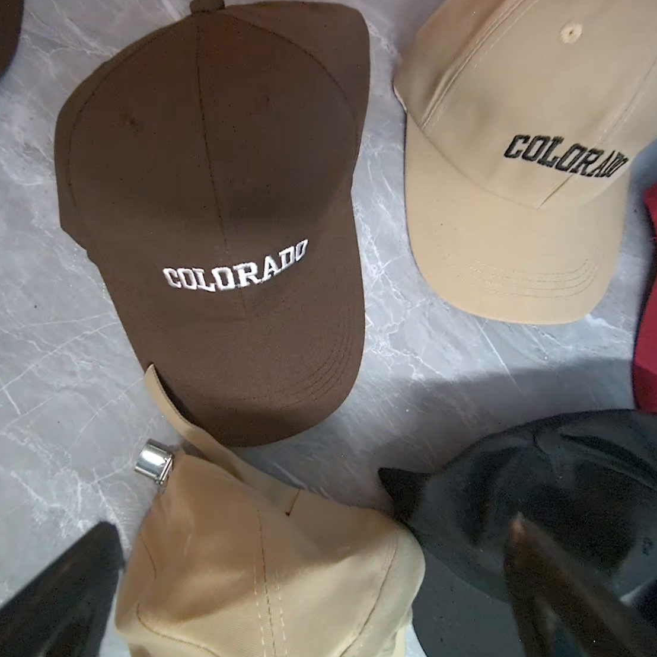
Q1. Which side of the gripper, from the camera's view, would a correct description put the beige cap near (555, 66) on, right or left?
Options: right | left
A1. right

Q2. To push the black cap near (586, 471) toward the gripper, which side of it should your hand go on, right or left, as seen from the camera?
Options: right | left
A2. right

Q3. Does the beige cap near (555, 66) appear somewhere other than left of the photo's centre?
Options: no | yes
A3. yes

